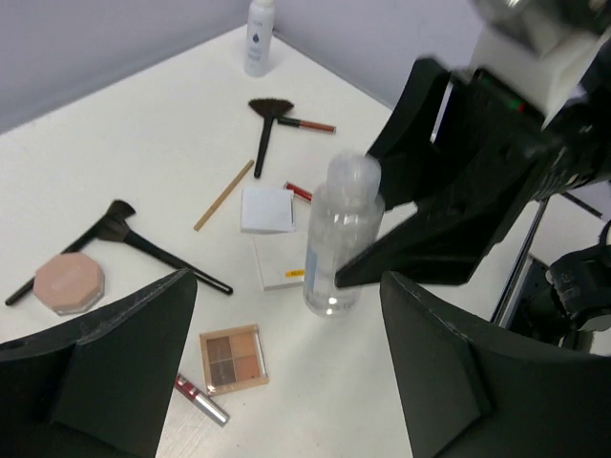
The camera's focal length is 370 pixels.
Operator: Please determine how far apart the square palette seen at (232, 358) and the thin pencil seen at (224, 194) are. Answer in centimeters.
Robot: 23.5
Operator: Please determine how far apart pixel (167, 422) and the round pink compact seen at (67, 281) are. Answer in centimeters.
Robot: 18.5
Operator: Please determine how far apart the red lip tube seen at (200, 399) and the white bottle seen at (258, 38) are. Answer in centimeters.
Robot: 57.3
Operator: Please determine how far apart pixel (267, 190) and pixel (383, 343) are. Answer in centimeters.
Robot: 26.6
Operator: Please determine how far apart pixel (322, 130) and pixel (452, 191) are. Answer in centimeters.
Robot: 50.4
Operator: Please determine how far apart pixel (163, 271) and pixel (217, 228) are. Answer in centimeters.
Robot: 9.1
